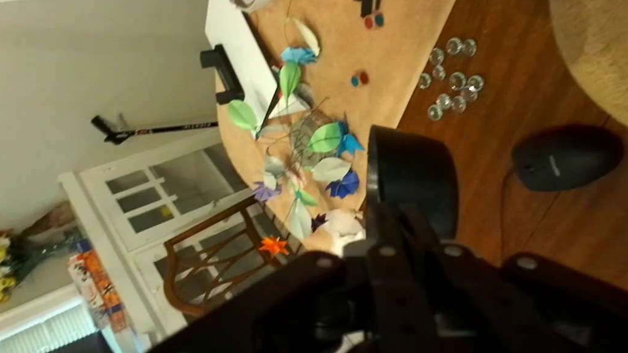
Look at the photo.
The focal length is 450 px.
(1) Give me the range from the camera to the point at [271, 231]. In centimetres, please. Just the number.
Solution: 202.0
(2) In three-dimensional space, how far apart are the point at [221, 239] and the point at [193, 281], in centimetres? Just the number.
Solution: 23.6
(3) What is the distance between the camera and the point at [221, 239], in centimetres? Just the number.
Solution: 204.5
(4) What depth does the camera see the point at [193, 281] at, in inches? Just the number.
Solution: 74.7
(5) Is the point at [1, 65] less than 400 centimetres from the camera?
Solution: yes
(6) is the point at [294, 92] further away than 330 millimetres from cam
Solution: yes
